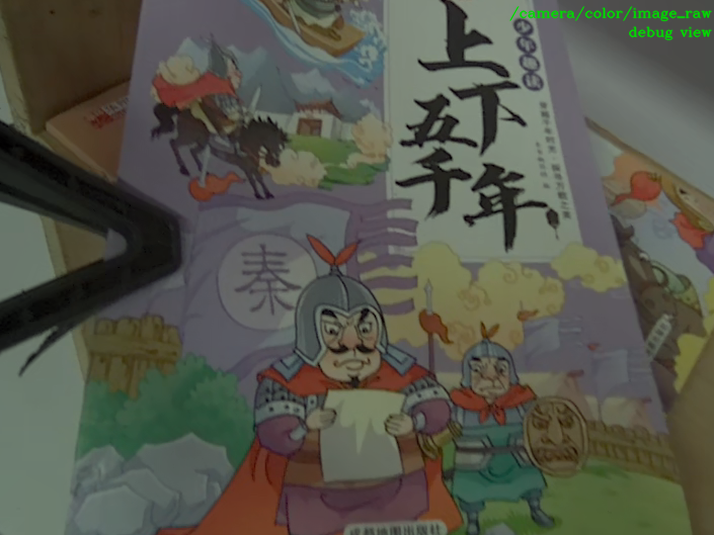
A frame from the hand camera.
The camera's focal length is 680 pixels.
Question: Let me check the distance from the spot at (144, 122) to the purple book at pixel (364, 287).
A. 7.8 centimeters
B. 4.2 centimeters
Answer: A

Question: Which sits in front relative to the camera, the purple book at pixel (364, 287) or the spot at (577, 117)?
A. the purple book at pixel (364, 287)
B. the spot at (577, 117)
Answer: A

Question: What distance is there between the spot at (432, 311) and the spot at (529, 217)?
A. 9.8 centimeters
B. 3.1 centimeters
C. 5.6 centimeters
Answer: C

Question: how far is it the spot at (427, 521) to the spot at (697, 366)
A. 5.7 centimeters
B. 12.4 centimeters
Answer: B

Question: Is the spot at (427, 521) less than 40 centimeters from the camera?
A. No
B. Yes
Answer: B

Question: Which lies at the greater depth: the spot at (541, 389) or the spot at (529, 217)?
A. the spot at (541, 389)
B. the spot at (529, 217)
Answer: B

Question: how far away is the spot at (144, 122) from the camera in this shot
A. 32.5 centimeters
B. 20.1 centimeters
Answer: B

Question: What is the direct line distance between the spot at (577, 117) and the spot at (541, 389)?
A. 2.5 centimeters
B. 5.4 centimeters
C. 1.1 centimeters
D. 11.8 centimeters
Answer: D

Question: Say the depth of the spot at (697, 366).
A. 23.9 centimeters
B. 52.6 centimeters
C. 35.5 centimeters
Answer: A

